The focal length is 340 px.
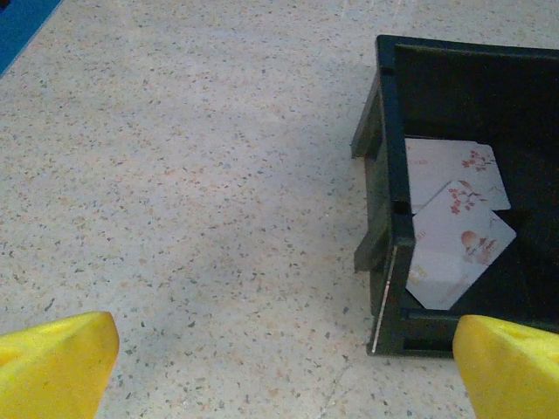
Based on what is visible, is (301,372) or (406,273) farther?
(301,372)

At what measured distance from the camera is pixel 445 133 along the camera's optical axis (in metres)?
0.260

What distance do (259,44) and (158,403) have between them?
30.0cm

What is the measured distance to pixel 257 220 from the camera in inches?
9.09

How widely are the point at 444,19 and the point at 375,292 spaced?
1.022ft

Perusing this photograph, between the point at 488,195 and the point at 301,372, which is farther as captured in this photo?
the point at 488,195

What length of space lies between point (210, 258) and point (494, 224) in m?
0.191

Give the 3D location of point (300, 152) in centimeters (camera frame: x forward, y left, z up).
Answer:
(26.0, -1.6, 4.3)

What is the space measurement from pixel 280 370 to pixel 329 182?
12.9cm

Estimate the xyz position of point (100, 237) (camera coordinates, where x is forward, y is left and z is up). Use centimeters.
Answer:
(22.3, 11.8, -1.9)

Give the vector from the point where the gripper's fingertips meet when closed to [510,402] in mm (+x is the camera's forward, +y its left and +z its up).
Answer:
(-22, -48, -7)

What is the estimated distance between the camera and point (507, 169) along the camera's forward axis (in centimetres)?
24.6

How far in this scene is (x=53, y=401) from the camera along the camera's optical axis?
0.070m

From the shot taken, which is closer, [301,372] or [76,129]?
[301,372]

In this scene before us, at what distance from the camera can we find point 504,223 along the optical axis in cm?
22.8

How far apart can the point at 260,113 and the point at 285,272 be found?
13.7 cm

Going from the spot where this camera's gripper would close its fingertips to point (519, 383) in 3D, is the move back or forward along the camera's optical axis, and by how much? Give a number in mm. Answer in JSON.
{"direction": "back", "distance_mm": 24}

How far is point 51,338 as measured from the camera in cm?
7.4

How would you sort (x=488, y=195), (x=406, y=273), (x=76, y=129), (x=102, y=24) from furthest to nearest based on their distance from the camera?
1. (x=102, y=24)
2. (x=76, y=129)
3. (x=488, y=195)
4. (x=406, y=273)

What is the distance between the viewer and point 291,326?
19.8 centimetres

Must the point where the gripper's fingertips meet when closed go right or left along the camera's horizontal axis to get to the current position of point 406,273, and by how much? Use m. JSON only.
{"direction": "right", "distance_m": 0.054}

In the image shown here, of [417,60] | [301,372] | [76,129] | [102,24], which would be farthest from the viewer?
[102,24]

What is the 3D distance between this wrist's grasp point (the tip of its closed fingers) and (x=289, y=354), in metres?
0.109

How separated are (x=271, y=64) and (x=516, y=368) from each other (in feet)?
0.972

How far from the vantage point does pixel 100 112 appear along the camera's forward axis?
0.276 metres

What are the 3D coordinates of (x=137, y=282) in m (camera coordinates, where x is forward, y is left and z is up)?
(0.209, 0.088, -0.045)

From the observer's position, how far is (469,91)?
0.748ft
